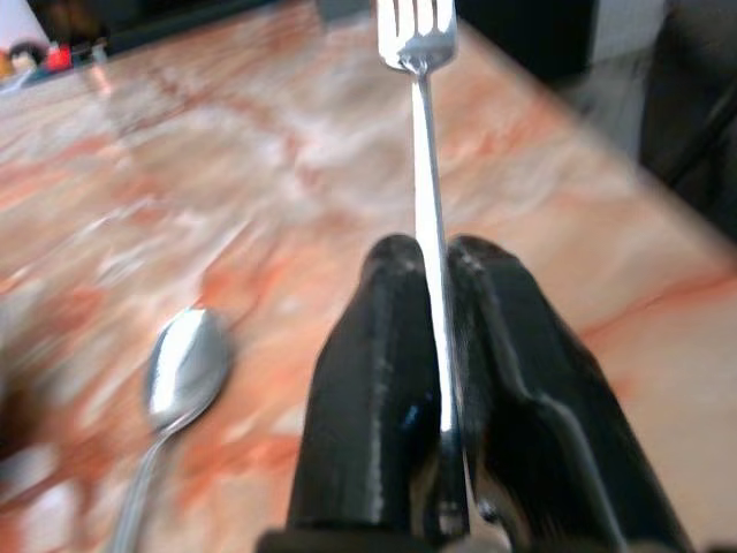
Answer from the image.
The camera is separated from the spoon at pixel (177, 379) by 19 centimetres.
Of the spot at pixel (192, 197) and the spot at pixel (696, 280), the one in front from the camera's view is the spot at pixel (696, 280).
The range from the camera to the spot at pixel (169, 86) is 57 centimetres.
The spot at pixel (150, 416) appears at a camera distance of 19 centimetres.
As the crow flies, the spot at pixel (719, 176) to the spoon at pixel (177, 379) is 98 centimetres.
The vector from the spot at pixel (192, 197) to the spot at pixel (150, 416) has a length of 20 centimetres.
